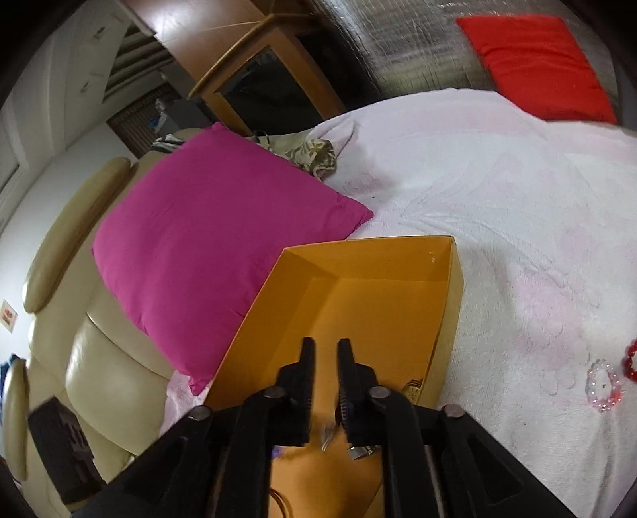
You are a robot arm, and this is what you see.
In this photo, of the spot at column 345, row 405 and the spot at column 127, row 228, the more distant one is the spot at column 127, row 228.
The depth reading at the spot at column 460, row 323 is 0.186 meters.
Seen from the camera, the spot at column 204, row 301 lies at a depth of 0.284 meters.
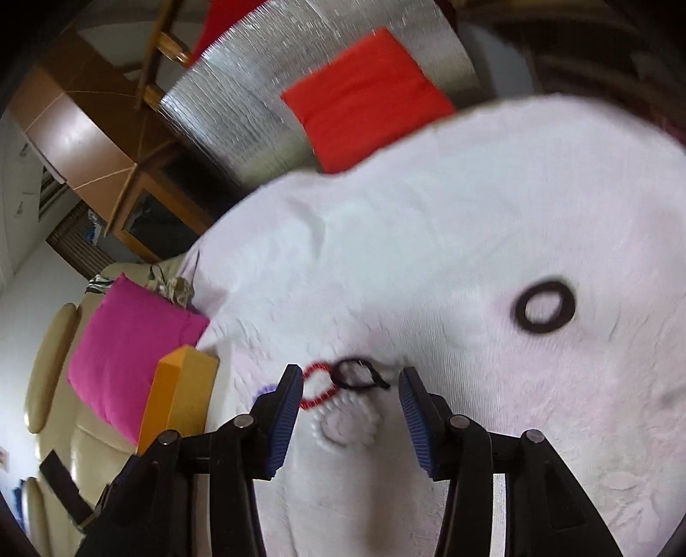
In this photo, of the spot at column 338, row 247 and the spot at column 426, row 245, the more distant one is the spot at column 338, row 247.
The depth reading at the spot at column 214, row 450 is 0.060 meters.
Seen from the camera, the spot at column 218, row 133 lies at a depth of 0.746 meters.
